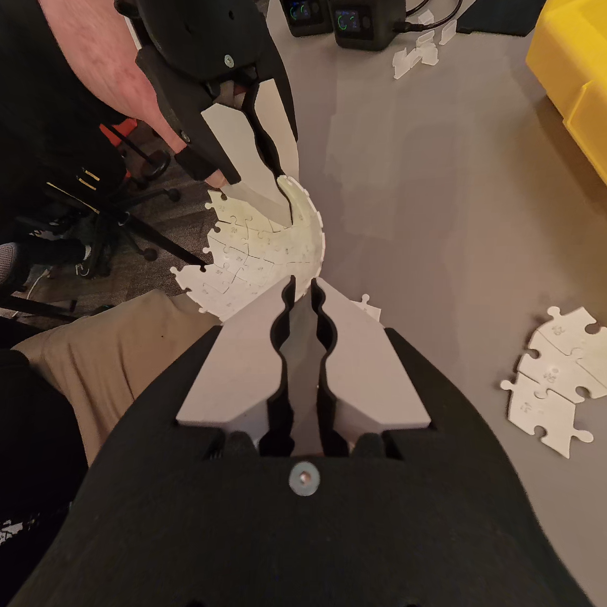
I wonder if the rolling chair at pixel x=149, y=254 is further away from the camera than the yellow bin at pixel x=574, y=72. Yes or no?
Yes
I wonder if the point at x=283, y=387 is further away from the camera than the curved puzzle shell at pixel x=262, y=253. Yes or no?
No
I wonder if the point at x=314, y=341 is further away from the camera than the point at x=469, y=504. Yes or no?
Yes
